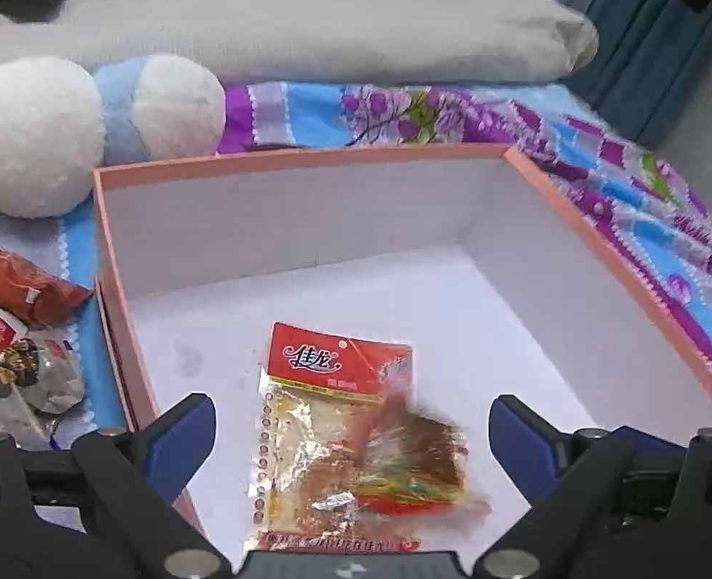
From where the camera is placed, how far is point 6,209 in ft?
1.14

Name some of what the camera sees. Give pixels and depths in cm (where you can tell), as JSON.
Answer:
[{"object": "grey duvet", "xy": [247, 12], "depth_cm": 58.1}, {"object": "flowered bedsheet", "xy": [644, 171], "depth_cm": 78.8}, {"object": "box", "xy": [630, 287], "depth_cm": 36.2}, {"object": "clear snack packet", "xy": [348, 439]}, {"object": "blue-and-white plush toy", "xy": [66, 128], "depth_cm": 33.9}]

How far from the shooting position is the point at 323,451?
1.059 feet

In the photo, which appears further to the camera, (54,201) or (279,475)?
(54,201)

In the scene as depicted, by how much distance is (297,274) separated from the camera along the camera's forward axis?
1.389 feet

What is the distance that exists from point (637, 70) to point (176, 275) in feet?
7.57

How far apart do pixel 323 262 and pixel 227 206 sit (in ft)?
0.38

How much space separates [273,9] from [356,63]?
129mm

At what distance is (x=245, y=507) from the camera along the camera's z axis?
29.2 cm

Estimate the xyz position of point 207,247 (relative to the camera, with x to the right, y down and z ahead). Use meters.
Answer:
(-0.101, -0.028, 0.360)

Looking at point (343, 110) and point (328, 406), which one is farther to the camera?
point (343, 110)

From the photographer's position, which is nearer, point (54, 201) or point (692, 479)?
point (692, 479)

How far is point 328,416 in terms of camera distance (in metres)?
0.34

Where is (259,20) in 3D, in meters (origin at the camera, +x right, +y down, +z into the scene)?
(-0.112, -0.312, 0.568)

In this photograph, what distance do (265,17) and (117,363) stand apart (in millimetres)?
467

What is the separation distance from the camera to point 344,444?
32.6 cm

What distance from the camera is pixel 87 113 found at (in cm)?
35.0

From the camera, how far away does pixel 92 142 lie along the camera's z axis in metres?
0.36
